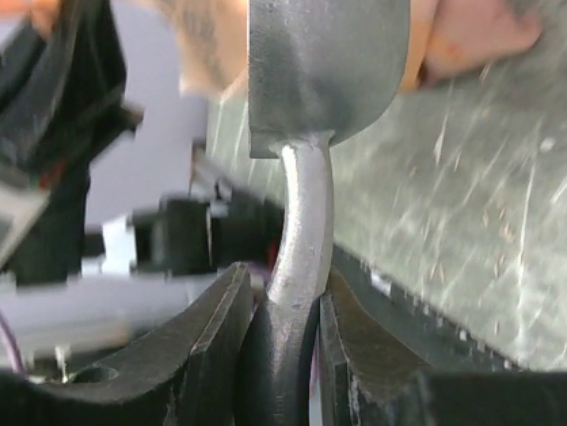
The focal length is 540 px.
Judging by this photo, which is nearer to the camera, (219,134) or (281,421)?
(281,421)

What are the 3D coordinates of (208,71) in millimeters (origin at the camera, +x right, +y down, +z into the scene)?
(-40, -76, 288)

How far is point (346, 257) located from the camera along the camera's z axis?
1.610 ft

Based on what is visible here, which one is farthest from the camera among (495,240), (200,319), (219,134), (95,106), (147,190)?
(147,190)

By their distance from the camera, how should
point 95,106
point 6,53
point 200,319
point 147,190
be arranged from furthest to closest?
point 147,190, point 95,106, point 6,53, point 200,319

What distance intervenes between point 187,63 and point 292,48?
7.16 inches

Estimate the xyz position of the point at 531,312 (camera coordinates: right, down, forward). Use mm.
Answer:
(148, 60, 312)

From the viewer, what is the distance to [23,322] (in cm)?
79.5

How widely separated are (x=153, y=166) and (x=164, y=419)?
82.2 centimetres

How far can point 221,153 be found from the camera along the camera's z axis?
77.1 cm

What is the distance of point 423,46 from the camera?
0.33 meters

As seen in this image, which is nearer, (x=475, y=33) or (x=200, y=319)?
(x=200, y=319)

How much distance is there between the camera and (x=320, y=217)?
4.84 inches

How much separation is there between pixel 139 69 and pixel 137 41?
0.04 m

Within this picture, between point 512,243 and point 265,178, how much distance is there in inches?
14.29

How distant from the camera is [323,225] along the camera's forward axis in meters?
0.12

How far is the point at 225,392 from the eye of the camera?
0.351 ft

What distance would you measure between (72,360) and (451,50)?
0.80 m

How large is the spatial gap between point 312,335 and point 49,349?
2.677ft

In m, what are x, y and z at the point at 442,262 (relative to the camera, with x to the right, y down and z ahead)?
(0.114, 0.035, 0.378)

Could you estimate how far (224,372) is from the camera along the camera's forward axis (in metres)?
0.10

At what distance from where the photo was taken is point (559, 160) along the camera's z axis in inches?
11.38
